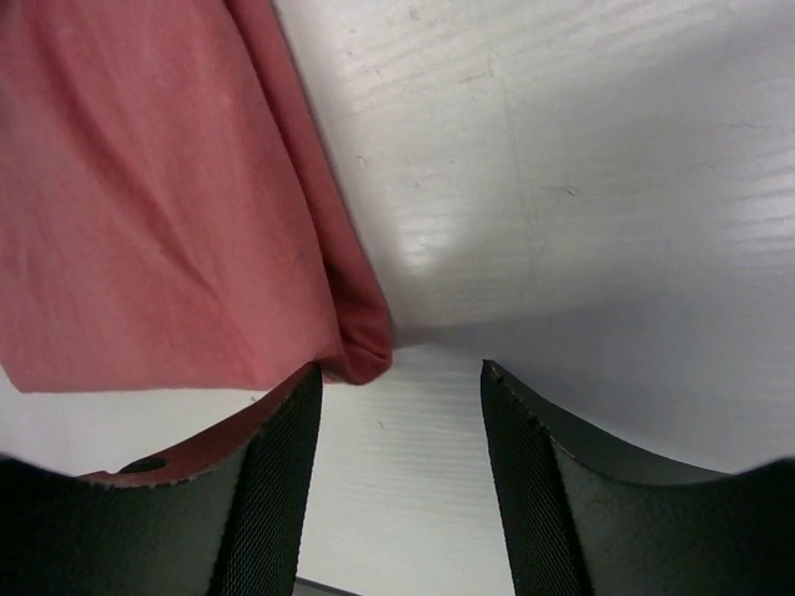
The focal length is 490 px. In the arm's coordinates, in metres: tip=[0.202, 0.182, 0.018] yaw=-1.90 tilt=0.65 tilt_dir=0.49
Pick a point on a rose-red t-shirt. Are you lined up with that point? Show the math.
Rose-red t-shirt: pixel (150, 186)
Going straight down, the gripper lands at: (419, 348)
Offset right in the picture ≈ -0.092 m
Offset up in the picture ≈ 0.046 m
Picture right, in the arm's axes = (cos(yaw), sin(yaw)) = (cos(-1.90), sin(-1.90)) = (-0.323, -0.946)
Picture up, in the arm's axes = (-sin(yaw), cos(yaw)) = (0.946, -0.323)
Move = offset right × picture right + offset up × picture up = -0.092 × (-0.323, -0.946) + 0.046 × (0.946, -0.323) = (0.073, 0.072) m
New position = tip + move = (0.202, 0.182) + (0.073, 0.072) = (0.275, 0.254) m
Length of the move = √(0.073² + 0.072²) = 0.103 m
Lined up (within 0.02 m)? 0.103 ≥ 0.02, so no
